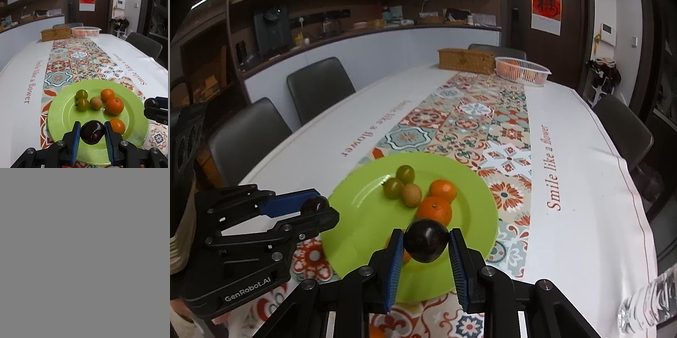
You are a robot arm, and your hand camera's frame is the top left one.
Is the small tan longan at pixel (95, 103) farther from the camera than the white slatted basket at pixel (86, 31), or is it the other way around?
Depth comparison of the small tan longan at pixel (95, 103) and the white slatted basket at pixel (86, 31): the farther is the white slatted basket.
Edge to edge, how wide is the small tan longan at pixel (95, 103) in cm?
The span of the small tan longan at pixel (95, 103) from edge to edge is 2.8 centimetres.
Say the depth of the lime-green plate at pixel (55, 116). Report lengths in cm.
The photo places the lime-green plate at pixel (55, 116) at a depth of 19.8 centimetres.
